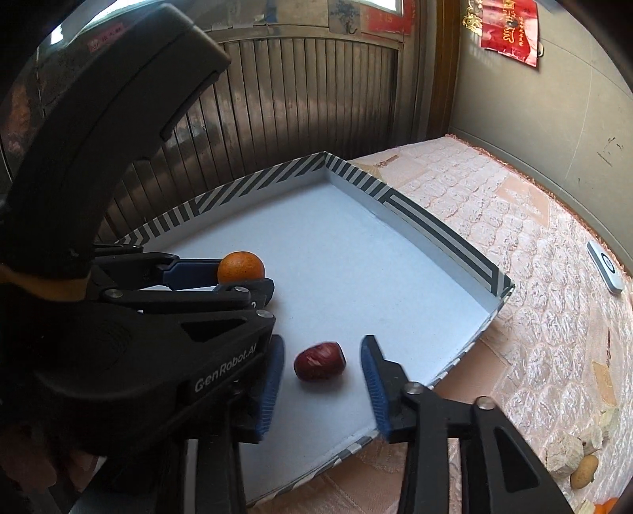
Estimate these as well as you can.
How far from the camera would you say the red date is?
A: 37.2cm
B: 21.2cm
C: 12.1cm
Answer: C: 12.1cm
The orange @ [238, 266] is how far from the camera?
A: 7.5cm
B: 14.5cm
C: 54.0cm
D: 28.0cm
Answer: B: 14.5cm
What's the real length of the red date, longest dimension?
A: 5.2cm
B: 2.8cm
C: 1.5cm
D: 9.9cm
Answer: B: 2.8cm
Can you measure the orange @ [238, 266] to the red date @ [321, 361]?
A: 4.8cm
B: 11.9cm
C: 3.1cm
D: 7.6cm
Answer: D: 7.6cm
